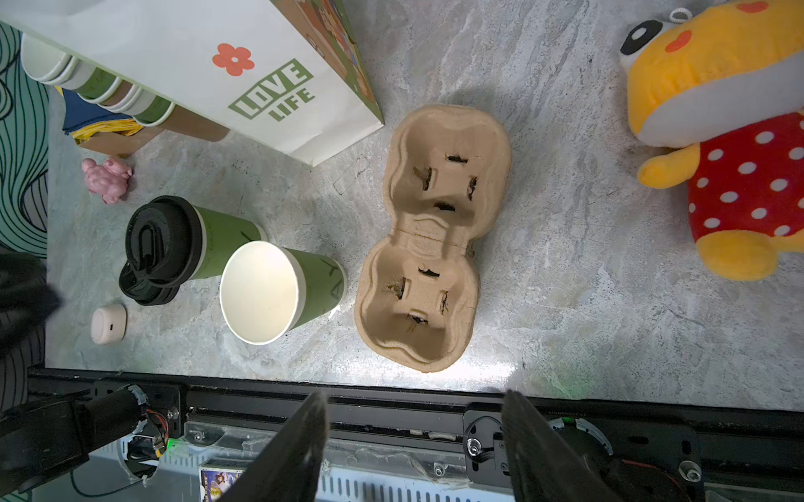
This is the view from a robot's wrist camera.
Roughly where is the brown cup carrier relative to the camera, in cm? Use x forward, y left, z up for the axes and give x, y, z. (28.1, -3.5, 7.3)
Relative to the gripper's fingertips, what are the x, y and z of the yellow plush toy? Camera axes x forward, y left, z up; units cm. (9.7, -20.6, 16.3)
